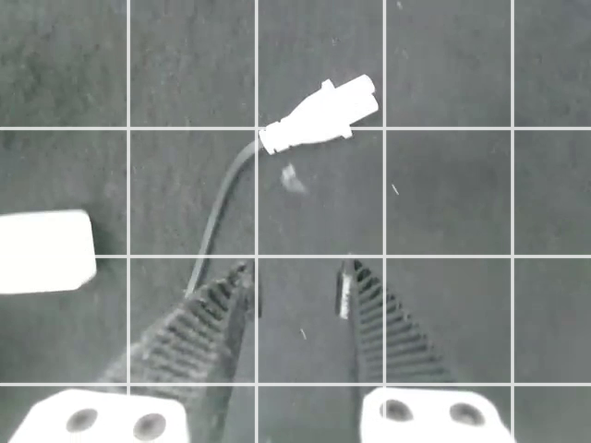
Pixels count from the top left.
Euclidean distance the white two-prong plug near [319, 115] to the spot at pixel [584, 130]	5.0 inches
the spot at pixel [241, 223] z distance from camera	7.7 inches
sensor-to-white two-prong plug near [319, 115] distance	7.4 inches
